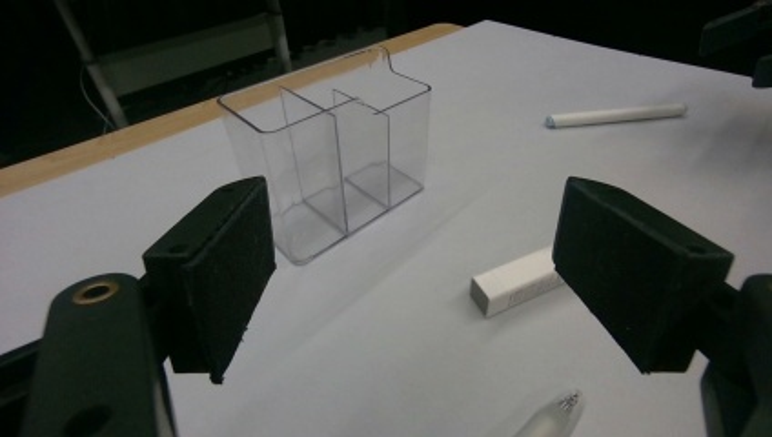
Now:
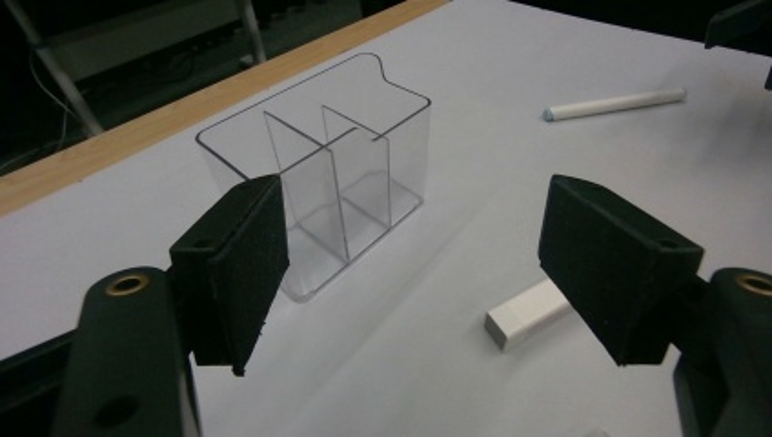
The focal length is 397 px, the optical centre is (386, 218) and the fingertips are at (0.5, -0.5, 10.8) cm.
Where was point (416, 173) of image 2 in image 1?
[417, 165]
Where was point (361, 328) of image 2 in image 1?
[353, 291]
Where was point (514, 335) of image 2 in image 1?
[496, 298]
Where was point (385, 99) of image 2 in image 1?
[389, 85]
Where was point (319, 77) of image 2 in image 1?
[332, 64]
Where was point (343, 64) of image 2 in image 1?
[355, 56]
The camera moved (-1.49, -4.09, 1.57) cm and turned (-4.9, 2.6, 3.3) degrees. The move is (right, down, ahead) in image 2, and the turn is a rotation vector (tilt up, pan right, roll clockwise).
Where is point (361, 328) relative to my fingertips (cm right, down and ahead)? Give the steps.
Same point in image 1: (353, 291)
Lens distortion: small
Without the rotation = (353, 291) rotated by (4.9, -2.6, -3.3) degrees = (339, 259)
Disparity in y = 259 - 328 = -69 px
Pixels from centre = 259 - 218 = 41 px
Depth = (focal length * move down - pixels from centre * move ahead) / disparity = (397 * (-4.09) - 41 * 1.57) / (-69) = (-1623.73 - 64.37) / (-69) = -1688.1 / (-69) = 24.5 cm
Right of the camera = (x - centre x) * depth / focal length = (361 - 386) * 24.5 / 397 = -1.5 cm
Down from the camera = (y - centre y) * depth / focal length = (328 - 218) * 24.5 / 397 = 6.8 cm
From the fingertips = (right, down, depth) - fingertips = (-1.5, 6.8, 24.5) - (0.5, -0.5, 10.8) = (-2.0, 7.3, 13.7) cm
Between the fingers? no
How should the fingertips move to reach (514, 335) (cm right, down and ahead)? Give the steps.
Same point in image 1: (496, 298)
Lens distortion: small
Without the rotation = (496, 298) rotated by (4.9, -2.6, -3.3) degrees = (479, 257)
Disparity in y = 257 - 335 = -78 px
Pixels from centre = 257 - 218 = 39 px
Depth = (focal length * move down - pixels from centre * move ahead) / disparity = (397 * (-4.09) - 39 * 1.57) / (-78) = (-1623.73 - 61.23) / (-78) = -1684.96 / (-78) = 21.6 cm
Right of the camera = (x - centre x) * depth / focal length = (514 - 386) * 21.6 / 397 = 7.0 cm
Down from the camera = (y - centre y) * depth / focal length = (335 - 218) * 21.6 / 397 = 6.4 cm
From the fingertips = (right, down, depth) - fingertips = (7.0, 6.4, 21.6) - (0.5, -0.5, 10.8) = (6.5, 6.9, 10.8) cm
Between the fingers? no
